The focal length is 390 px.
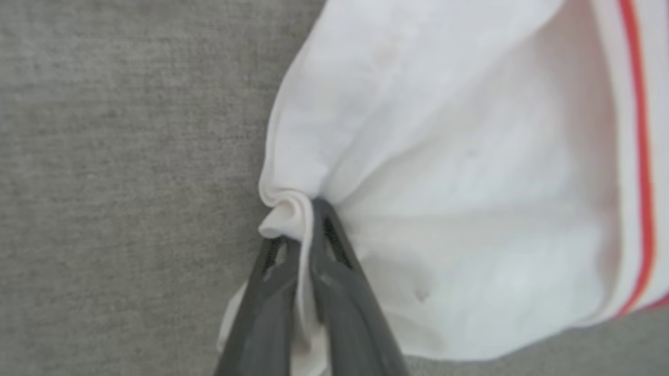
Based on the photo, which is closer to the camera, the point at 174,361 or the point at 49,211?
the point at 49,211

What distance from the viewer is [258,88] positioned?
76 mm

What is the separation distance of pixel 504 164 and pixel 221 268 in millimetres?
65

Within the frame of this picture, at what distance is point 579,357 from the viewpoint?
0.14 m

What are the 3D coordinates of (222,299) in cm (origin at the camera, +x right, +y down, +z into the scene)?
(-2.6, 2.6, 9.1)

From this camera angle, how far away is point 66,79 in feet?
0.22

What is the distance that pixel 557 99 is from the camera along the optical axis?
0.08 metres

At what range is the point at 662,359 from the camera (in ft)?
0.50

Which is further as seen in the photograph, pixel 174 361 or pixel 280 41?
pixel 174 361

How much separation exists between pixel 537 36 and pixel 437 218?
41mm

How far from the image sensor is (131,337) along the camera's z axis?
0.09 meters

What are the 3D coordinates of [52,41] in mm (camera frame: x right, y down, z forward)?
(-51, -27, 64)

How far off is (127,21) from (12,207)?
0.04 meters

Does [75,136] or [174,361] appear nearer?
[75,136]

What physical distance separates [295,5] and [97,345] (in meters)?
0.09

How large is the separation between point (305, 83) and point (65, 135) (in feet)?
0.16

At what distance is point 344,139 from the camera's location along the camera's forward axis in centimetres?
7.8

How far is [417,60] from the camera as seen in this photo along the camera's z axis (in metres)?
0.07

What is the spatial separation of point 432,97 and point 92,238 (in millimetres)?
75

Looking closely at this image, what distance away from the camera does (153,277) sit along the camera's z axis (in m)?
0.09

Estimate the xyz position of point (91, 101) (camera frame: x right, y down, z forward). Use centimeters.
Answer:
(-4.6, -1.6, 6.9)
